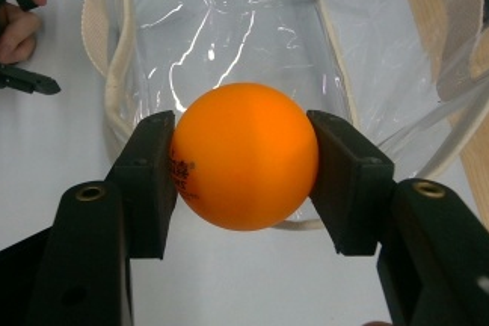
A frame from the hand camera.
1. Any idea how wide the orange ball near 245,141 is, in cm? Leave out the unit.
4.2
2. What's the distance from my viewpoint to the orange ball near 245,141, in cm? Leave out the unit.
8.6
